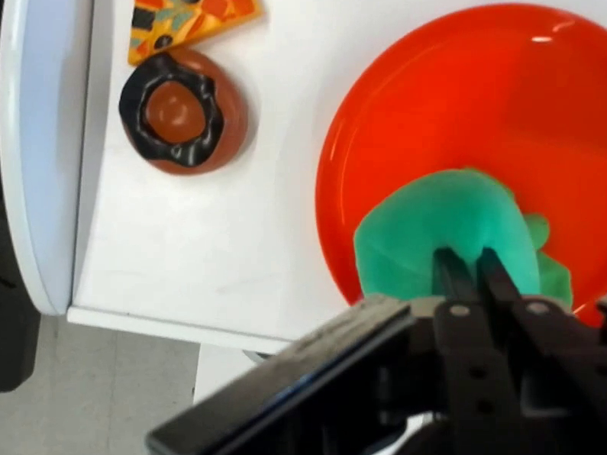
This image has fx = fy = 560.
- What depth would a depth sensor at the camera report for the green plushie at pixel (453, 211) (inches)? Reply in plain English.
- Measured from the camera, the green plushie at pixel (453, 211) is 6.6 inches away.
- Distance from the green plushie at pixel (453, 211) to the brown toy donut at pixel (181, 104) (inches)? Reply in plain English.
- A string stretched from the brown toy donut at pixel (181, 104) to the green plushie at pixel (453, 211) would measure 6.1 inches.
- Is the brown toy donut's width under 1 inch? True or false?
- false
